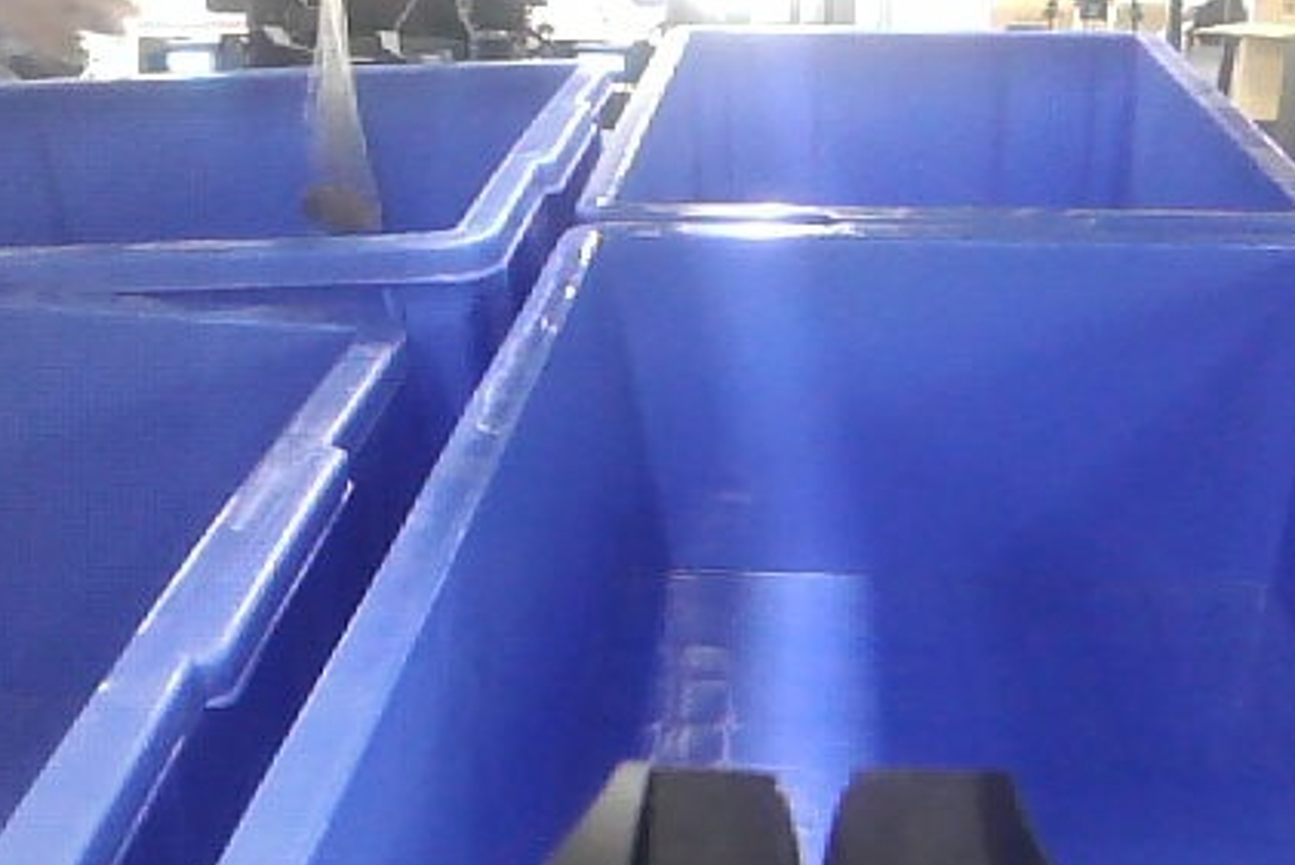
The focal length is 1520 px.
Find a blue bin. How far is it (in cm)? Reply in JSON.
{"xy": [755, 124], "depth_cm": 108.5}
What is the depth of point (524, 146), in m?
0.69
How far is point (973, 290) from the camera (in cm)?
65.9
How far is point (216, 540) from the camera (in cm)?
41.4
